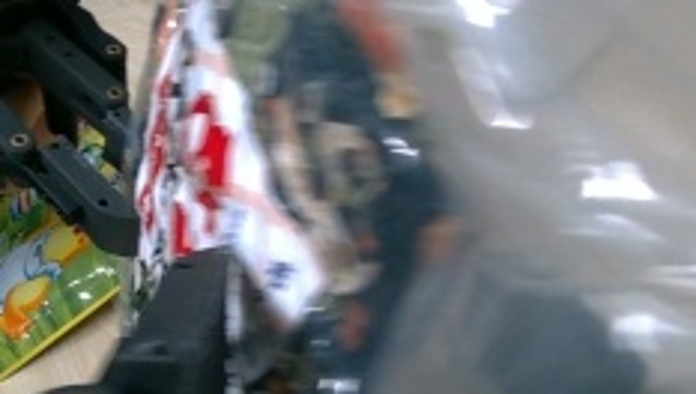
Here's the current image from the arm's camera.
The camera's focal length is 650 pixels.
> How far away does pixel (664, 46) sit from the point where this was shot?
Looks like 10.2 inches.
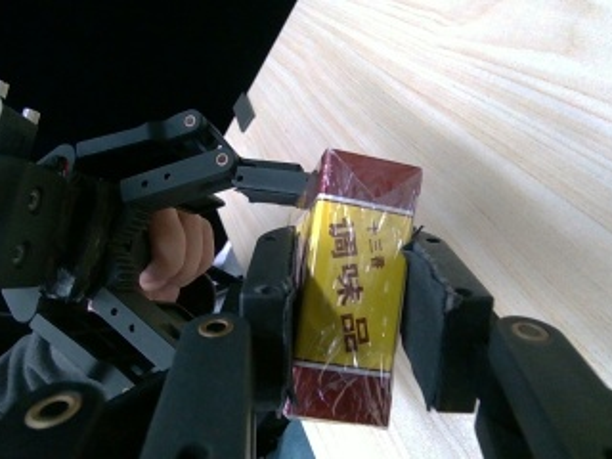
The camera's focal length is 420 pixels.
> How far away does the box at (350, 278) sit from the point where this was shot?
Looks like 3.6 inches.
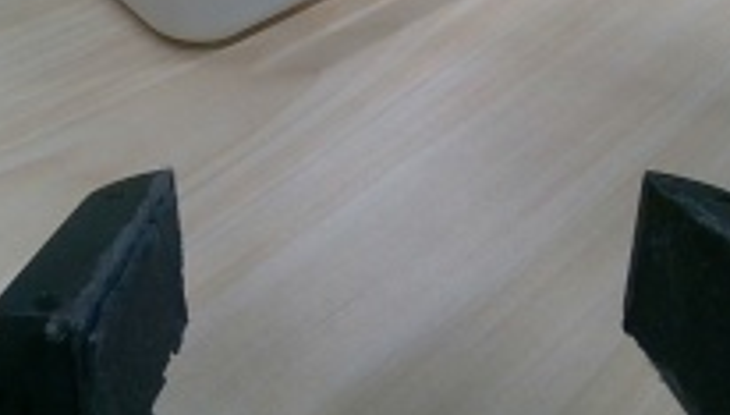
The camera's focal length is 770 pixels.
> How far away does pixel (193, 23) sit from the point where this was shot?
Looks like 9.7 inches.
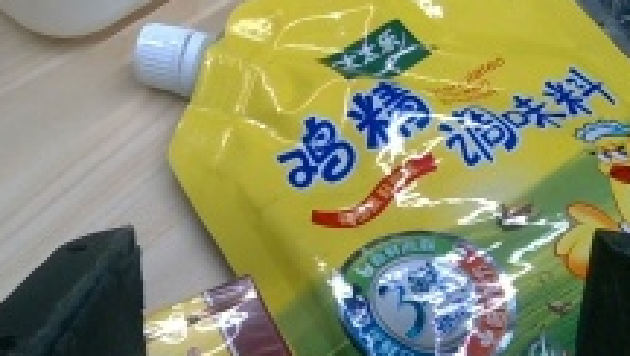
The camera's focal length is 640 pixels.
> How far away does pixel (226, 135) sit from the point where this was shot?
Looks like 7.3 inches.
